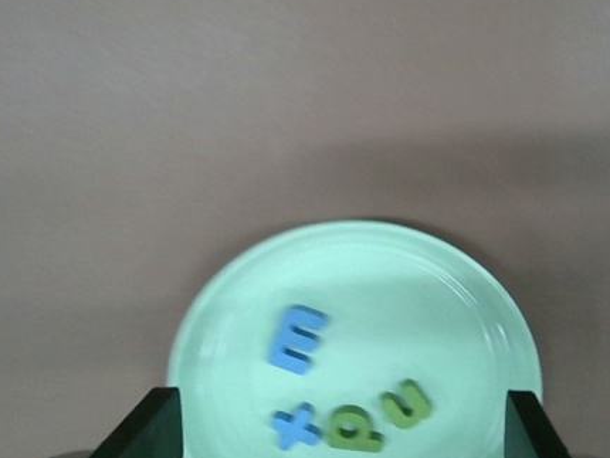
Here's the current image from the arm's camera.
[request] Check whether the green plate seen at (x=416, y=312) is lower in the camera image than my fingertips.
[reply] No.
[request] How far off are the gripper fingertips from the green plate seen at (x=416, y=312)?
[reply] Approx. 14.8 centimetres.
